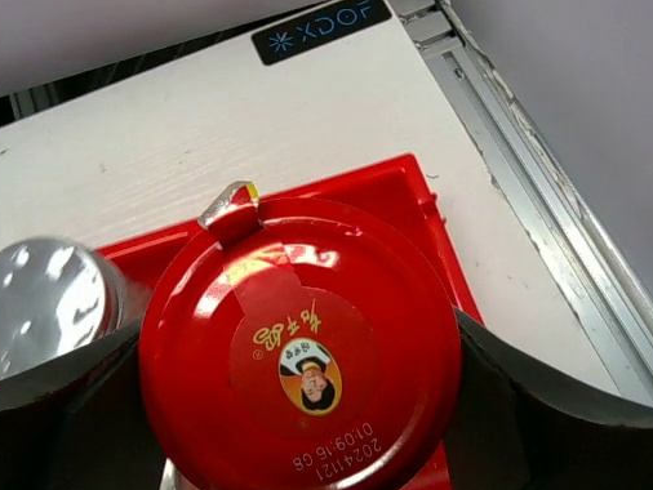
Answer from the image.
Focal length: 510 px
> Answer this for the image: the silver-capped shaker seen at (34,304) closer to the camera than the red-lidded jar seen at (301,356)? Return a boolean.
false
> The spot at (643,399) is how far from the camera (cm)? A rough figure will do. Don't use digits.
thirty-one centimetres
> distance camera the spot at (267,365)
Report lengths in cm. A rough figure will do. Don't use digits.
ten centimetres
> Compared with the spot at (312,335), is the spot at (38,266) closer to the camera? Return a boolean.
false
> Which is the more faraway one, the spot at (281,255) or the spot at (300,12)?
the spot at (300,12)
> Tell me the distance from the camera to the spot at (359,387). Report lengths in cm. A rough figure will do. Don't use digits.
ten centimetres
